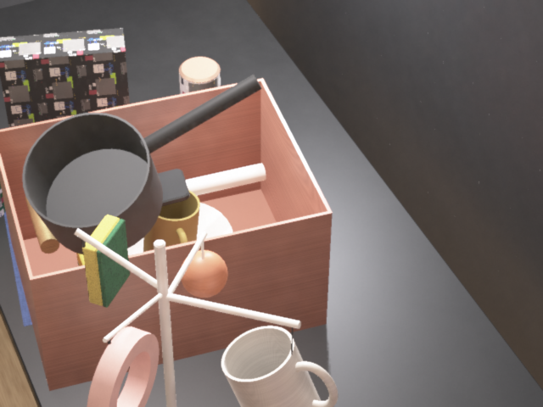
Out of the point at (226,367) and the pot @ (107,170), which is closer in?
the point at (226,367)
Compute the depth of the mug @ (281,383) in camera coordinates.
1.4 meters
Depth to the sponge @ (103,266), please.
1.5 meters
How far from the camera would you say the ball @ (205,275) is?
1.6 meters
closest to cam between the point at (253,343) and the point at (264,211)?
the point at (253,343)
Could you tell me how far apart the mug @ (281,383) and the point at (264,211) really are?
0.6 meters
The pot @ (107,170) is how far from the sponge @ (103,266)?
0.4 meters
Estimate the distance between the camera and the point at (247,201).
2.1 meters
